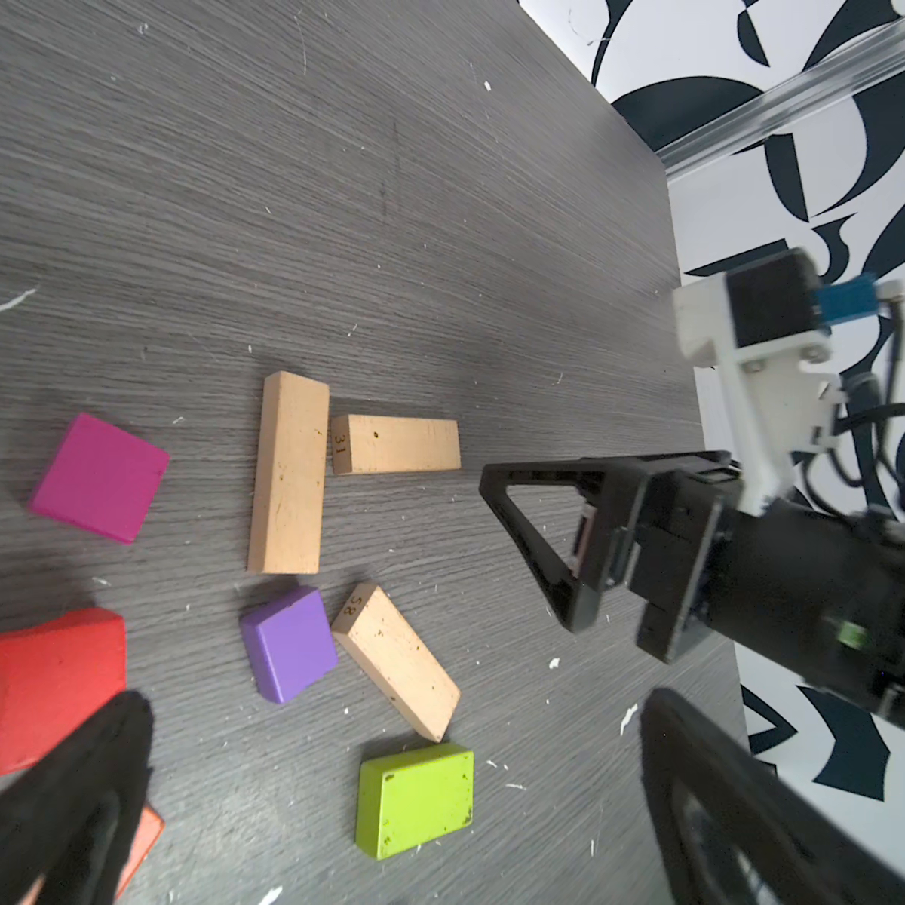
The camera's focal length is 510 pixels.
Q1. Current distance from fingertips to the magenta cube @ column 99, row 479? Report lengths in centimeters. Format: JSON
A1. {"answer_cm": 11.4}

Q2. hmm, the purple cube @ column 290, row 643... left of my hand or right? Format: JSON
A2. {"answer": "left"}

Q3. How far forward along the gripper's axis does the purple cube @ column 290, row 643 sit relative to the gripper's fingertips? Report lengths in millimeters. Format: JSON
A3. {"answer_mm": 76}

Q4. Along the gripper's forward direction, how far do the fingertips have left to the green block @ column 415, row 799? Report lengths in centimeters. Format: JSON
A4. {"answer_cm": 6.9}

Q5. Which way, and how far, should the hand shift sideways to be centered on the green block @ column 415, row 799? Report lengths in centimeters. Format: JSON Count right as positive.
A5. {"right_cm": 1.3}

